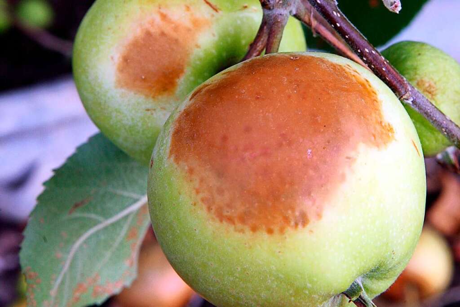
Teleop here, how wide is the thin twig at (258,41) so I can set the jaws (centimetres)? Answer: 0.4 centimetres
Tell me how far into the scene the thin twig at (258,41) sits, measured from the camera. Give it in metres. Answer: 0.204 metres
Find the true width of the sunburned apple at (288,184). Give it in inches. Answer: 2.6 inches
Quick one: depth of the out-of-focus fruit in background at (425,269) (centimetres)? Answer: 43.1 centimetres
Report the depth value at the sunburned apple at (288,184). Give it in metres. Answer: 0.169 metres
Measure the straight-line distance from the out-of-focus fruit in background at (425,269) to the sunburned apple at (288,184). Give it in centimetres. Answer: 28.7 centimetres
